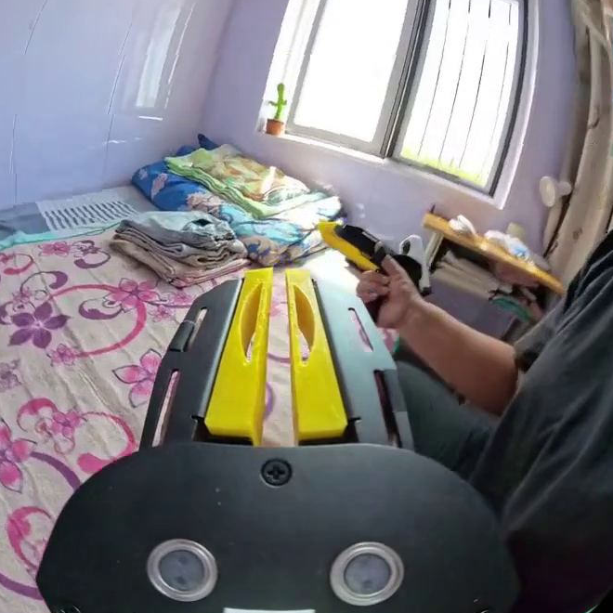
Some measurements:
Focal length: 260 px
[request] I need the actual distance from the surface at (287, 84) to the surface at (280, 334), not the on-screen one. I need it in m.
[reply] approximately 2.13 m
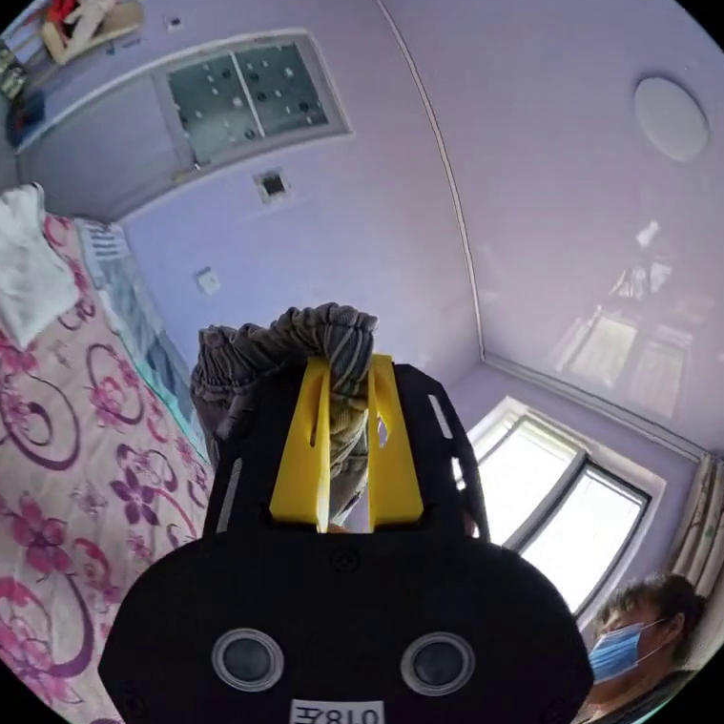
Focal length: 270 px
[request] I need the actual distance from the surface at (320, 239) to the surface at (258, 182), not the on-screen one. I need it in m.
[reply] approximately 0.66 m
